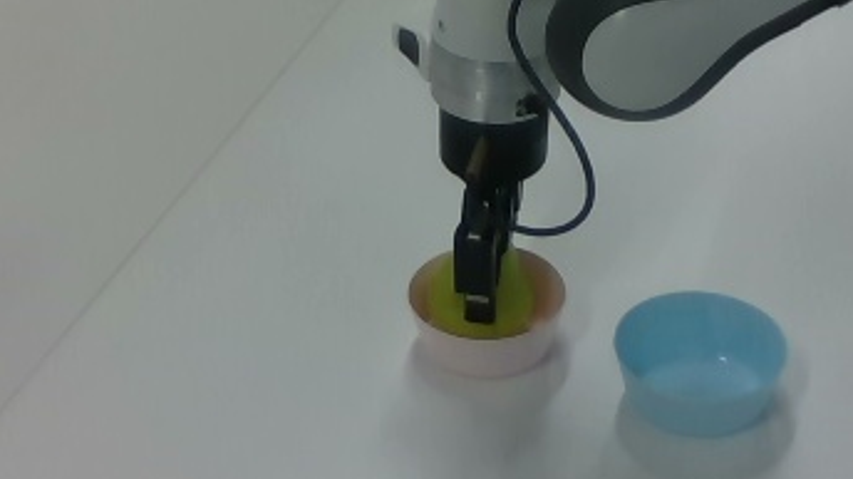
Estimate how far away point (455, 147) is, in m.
1.004
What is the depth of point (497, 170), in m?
1.001
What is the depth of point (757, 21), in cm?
82.2
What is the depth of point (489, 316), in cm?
108.4
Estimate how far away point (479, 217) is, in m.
1.019
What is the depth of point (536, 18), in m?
0.935
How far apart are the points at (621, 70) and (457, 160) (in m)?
0.197
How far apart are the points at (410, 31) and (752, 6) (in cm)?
26.6
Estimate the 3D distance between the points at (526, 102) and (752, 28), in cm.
18.0
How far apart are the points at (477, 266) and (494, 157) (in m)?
0.076
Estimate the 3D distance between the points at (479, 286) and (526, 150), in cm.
10.4
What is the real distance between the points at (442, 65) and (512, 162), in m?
0.083
